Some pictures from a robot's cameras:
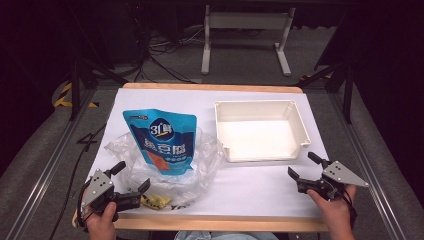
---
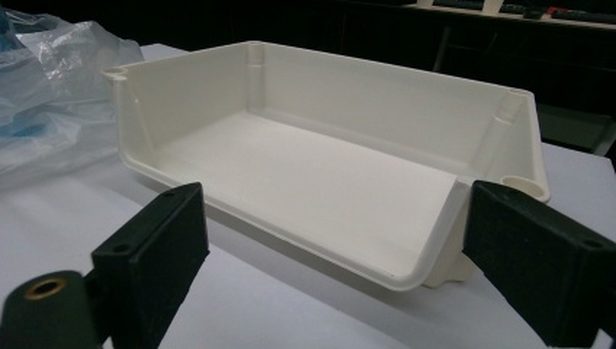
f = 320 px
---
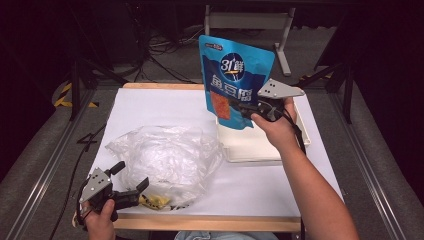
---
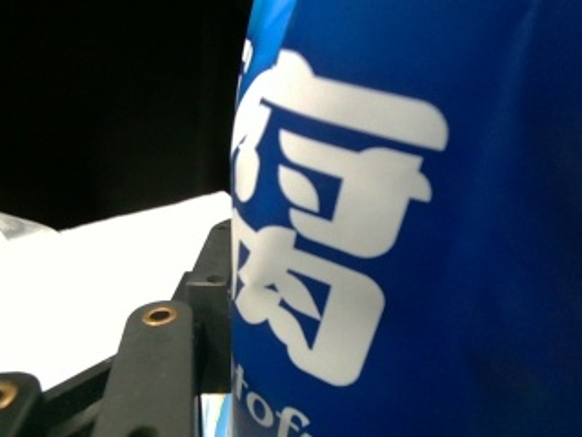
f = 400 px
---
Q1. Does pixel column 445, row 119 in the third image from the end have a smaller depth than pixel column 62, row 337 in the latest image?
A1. Yes

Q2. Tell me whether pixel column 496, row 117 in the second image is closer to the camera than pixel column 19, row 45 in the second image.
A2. No

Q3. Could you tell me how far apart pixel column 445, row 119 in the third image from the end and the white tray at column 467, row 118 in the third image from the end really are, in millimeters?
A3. 19mm

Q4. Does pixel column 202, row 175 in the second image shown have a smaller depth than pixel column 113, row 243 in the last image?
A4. Yes

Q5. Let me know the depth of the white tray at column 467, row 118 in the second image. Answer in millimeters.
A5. 292mm

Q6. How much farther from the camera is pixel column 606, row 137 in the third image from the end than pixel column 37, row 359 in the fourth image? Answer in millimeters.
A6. 1046mm

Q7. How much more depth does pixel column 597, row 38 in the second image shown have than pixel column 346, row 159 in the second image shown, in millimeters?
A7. 615mm

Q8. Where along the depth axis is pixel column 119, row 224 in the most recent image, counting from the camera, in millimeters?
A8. 530mm

